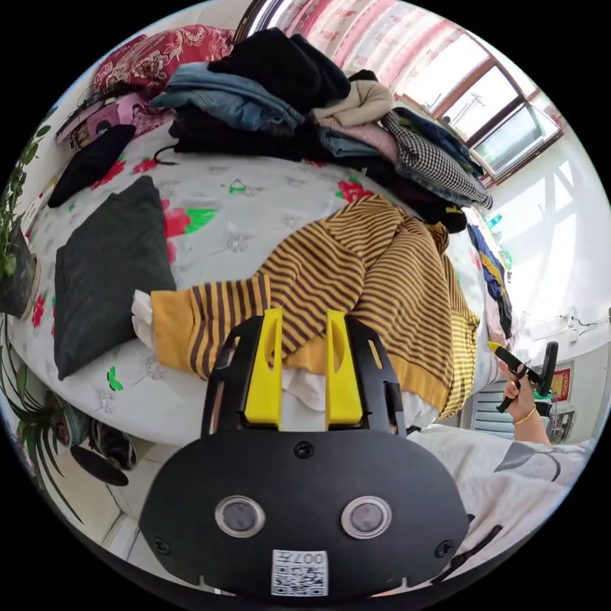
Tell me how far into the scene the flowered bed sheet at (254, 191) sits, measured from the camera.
The flowered bed sheet at (254, 191) sits about 13.3 in away.
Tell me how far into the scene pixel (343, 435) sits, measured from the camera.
Pixel (343, 435) sits about 2.0 in away.
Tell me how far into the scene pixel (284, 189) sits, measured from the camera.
Pixel (284, 189) sits about 14.4 in away.
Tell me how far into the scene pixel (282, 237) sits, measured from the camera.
Pixel (282, 237) sits about 12.8 in away.
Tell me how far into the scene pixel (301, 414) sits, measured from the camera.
Pixel (301, 414) sits about 9.4 in away.
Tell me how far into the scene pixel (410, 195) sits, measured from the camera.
Pixel (410, 195) sits about 19.7 in away.
